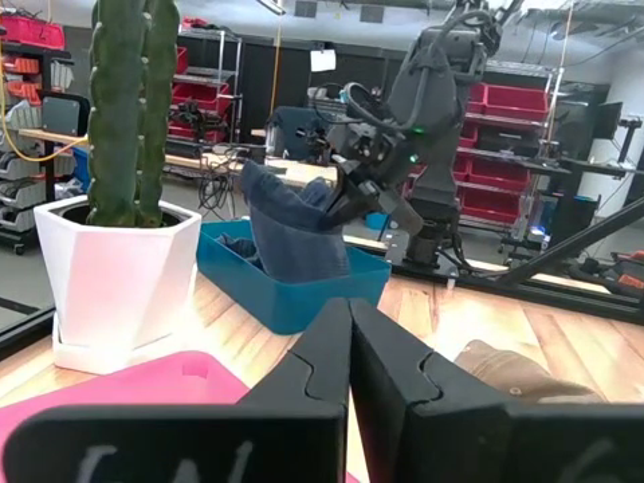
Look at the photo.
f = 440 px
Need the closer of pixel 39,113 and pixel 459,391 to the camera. Pixel 459,391
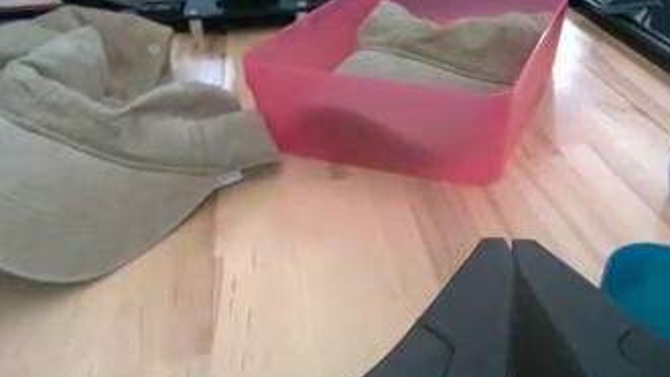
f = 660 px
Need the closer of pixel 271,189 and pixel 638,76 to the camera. Pixel 271,189
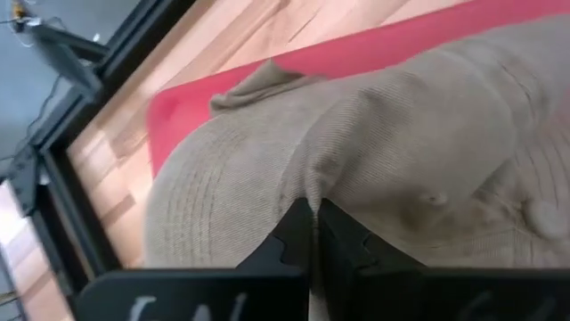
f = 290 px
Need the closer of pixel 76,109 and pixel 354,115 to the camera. Pixel 354,115
